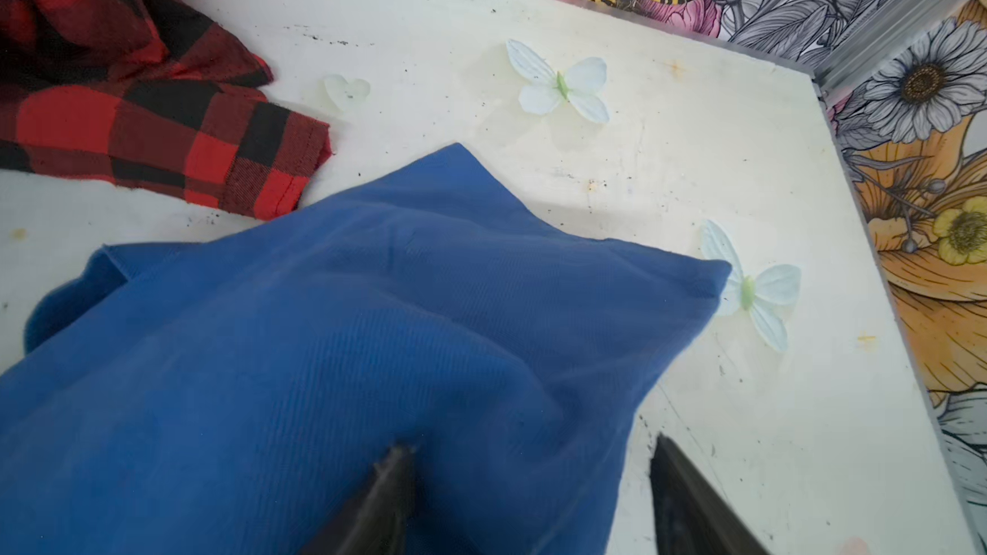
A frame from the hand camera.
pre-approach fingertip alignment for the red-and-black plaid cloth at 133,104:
23 centimeters to the left / 6 centimeters up.
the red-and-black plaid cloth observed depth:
22 centimeters.
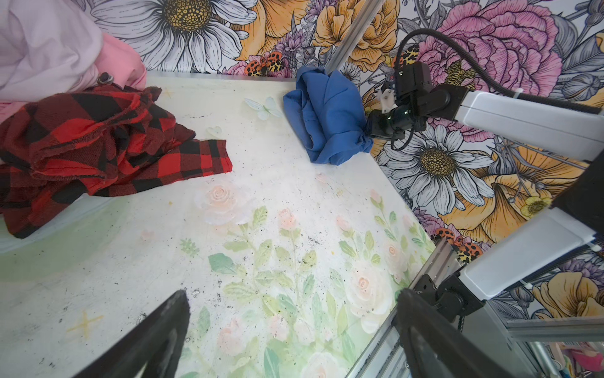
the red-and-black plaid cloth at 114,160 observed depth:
28 centimeters.
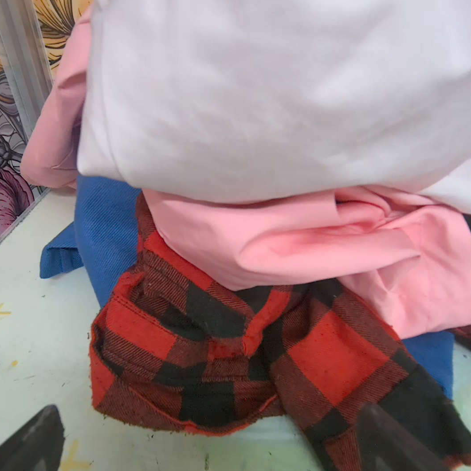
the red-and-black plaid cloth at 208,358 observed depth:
16 centimeters.
